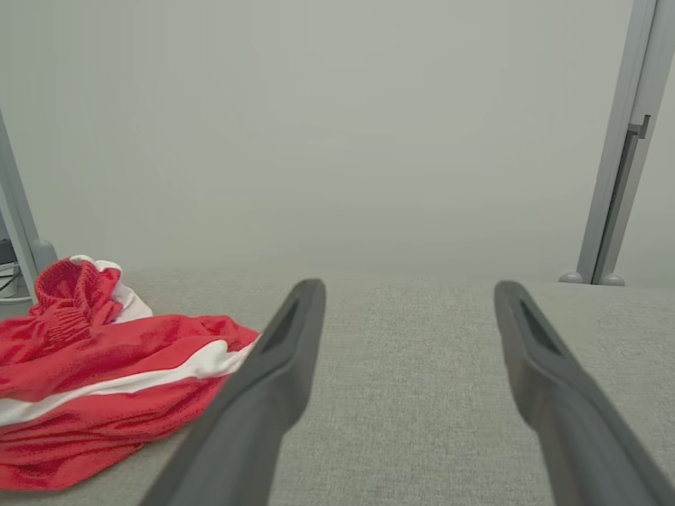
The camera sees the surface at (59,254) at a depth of 93.5 cm.
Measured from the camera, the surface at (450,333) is 34.1 cm away.
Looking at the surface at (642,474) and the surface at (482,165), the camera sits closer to the surface at (642,474).
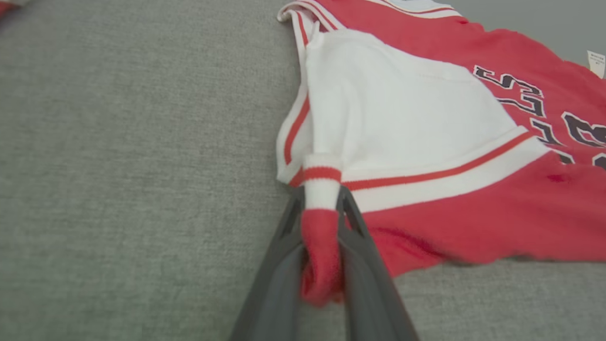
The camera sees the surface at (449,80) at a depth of 17.6 cm.
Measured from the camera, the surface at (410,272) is 11.1 cm away.
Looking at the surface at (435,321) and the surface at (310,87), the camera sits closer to the surface at (435,321).
